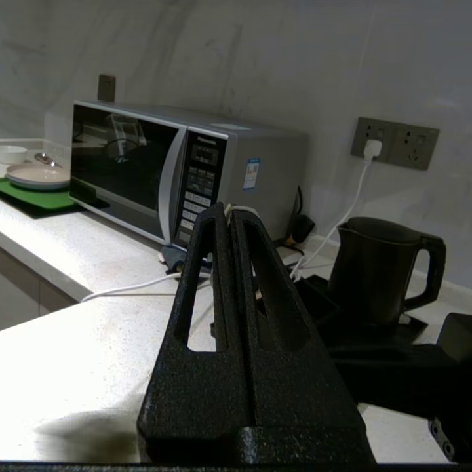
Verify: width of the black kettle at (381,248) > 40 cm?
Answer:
no
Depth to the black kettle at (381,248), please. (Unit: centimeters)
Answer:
69.5 cm
